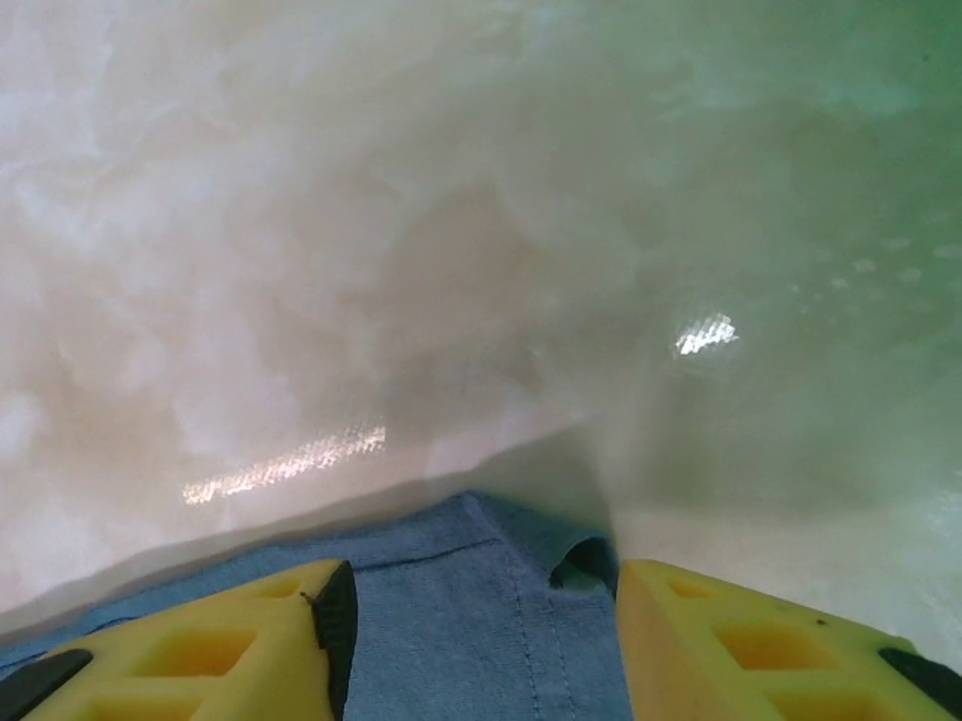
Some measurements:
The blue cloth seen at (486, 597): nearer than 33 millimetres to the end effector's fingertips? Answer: Yes.
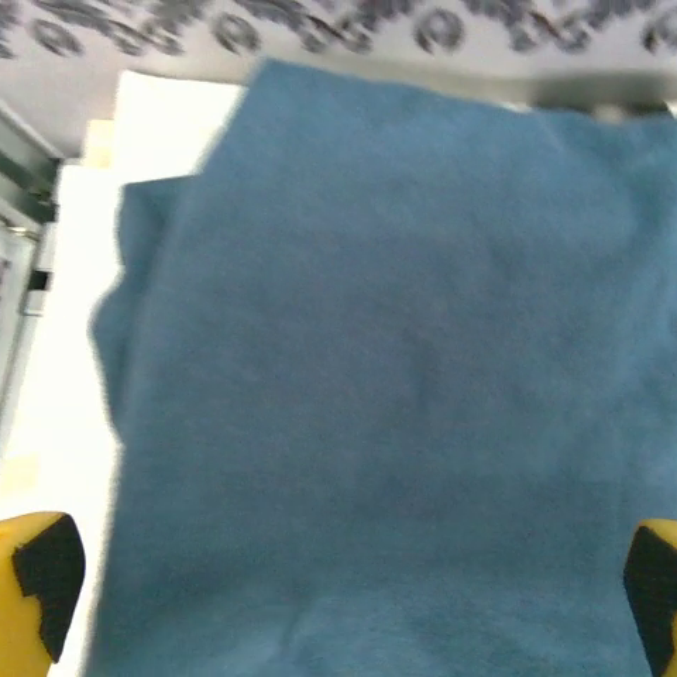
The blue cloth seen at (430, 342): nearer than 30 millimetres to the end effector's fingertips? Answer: No.
